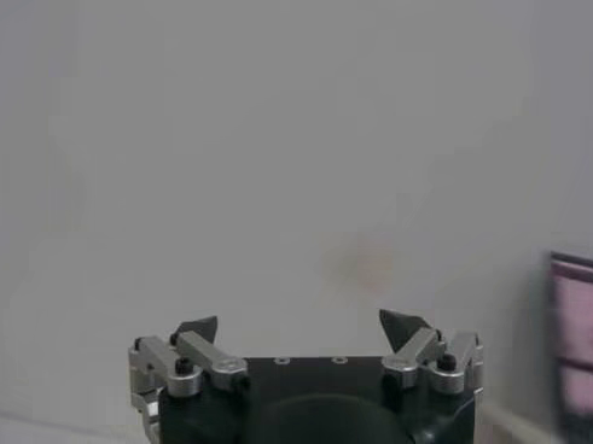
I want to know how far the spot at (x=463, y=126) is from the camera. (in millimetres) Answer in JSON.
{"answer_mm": 674}

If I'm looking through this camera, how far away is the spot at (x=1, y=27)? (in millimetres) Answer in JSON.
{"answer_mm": 624}

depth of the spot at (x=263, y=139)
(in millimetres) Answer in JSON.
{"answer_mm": 644}

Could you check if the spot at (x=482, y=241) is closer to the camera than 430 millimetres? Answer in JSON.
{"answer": false}

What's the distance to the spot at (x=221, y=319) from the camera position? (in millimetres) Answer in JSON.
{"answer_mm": 612}

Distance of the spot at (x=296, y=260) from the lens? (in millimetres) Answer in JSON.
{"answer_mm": 631}

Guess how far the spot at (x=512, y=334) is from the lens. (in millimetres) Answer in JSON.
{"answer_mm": 653}

